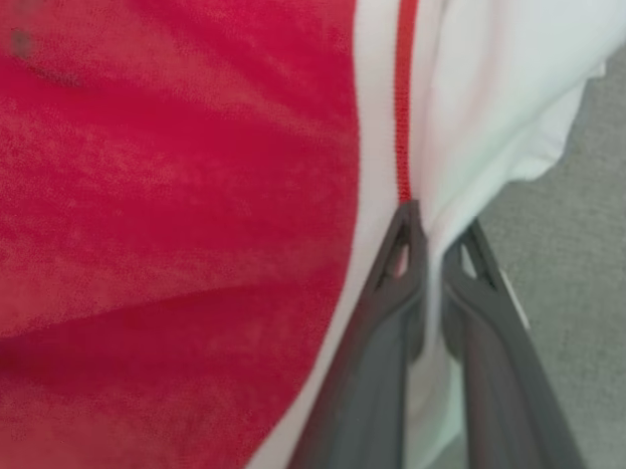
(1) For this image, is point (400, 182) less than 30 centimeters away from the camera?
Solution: Yes
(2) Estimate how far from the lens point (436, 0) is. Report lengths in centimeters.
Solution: 10.8 centimeters
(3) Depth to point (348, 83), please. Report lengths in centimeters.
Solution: 11.7 centimeters
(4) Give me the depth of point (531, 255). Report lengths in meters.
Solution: 0.131 meters
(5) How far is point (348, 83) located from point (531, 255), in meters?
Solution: 0.070 meters
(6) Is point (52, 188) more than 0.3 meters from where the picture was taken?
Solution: No
